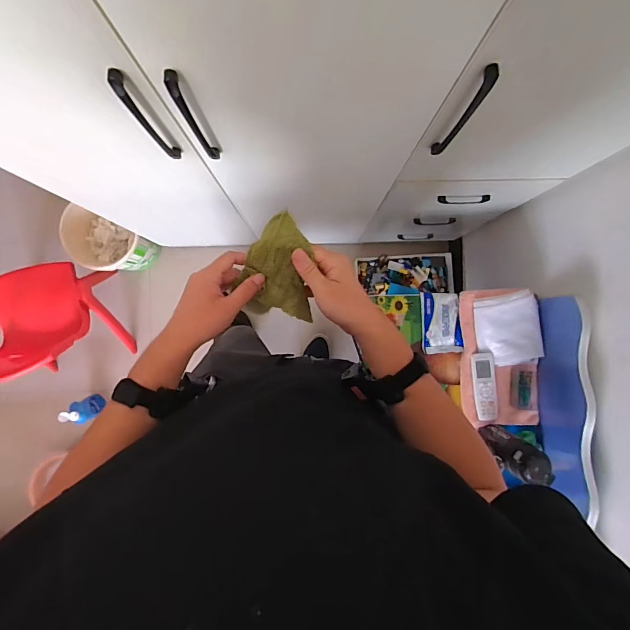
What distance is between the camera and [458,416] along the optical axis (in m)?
0.476

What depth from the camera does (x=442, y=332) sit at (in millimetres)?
962

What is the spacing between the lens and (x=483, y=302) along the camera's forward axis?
0.947 m

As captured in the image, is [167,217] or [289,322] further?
[289,322]

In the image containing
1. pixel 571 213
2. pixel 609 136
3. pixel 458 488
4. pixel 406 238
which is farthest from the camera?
pixel 406 238

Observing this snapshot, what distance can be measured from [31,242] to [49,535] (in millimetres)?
1583

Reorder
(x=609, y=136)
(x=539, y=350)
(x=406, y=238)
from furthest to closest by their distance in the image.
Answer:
1. (x=406, y=238)
2. (x=539, y=350)
3. (x=609, y=136)

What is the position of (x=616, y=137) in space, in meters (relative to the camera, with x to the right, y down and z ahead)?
(0.527, -0.309, 0.695)

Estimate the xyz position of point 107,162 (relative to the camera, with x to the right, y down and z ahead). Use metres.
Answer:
(-0.475, -0.348, 0.910)

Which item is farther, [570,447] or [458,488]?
[570,447]

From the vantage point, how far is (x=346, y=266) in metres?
0.473

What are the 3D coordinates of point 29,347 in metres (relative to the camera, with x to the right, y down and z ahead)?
(-0.901, 0.102, 1.255)

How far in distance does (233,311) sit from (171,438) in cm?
16.4

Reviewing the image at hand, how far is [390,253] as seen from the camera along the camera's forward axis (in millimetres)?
1484

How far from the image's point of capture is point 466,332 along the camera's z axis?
0.954 m

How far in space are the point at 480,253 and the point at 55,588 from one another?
1266 mm

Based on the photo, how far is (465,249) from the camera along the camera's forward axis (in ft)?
4.458

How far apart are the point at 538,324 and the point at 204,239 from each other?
97.7 centimetres

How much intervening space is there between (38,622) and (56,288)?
1.269 meters

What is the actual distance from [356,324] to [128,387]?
0.273 meters

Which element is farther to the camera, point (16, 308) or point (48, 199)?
point (48, 199)

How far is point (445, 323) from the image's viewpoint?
3.159 ft

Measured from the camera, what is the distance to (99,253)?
4.575 feet
